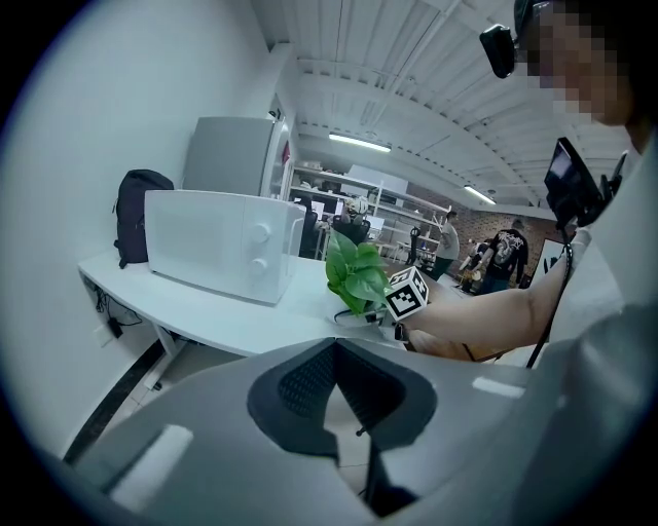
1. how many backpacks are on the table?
There is one backpack on the table.
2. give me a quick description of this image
A fisheye view from a gripper shows a white table with a microwave, a dark bag and a green plant, with a person close by on the right and others further back in a workshop-like room.
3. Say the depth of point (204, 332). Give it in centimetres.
23.5
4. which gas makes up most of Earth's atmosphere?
Nitrogen
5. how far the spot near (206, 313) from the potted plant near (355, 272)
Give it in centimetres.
33.0
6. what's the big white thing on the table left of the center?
It's a white microwave with two round knobs on its front.
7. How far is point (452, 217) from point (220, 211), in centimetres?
333.0
